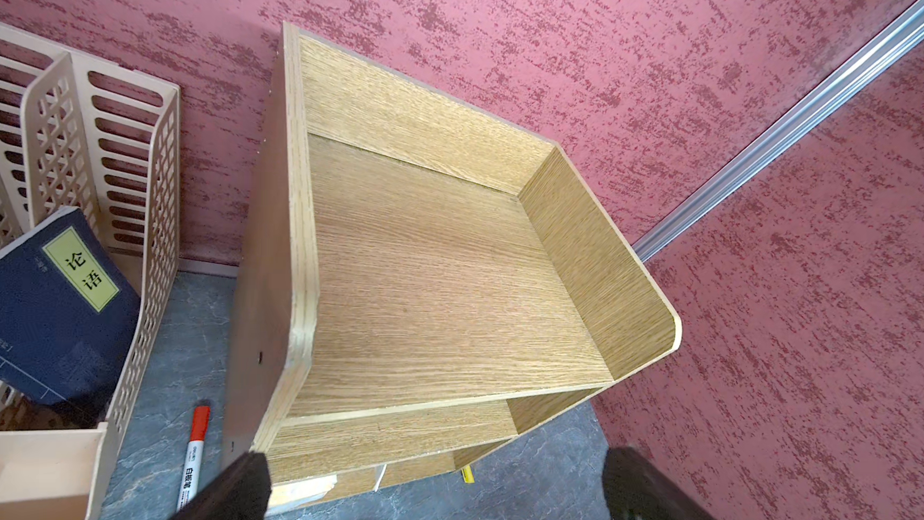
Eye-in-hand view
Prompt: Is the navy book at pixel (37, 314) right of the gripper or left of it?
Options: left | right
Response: left

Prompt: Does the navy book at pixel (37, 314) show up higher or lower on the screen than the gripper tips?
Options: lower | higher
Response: higher

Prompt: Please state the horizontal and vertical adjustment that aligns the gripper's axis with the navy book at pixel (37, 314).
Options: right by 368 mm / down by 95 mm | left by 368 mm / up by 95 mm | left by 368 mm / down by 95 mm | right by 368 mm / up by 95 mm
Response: left by 368 mm / down by 95 mm

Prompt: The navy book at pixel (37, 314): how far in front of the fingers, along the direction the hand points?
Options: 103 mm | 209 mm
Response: 209 mm

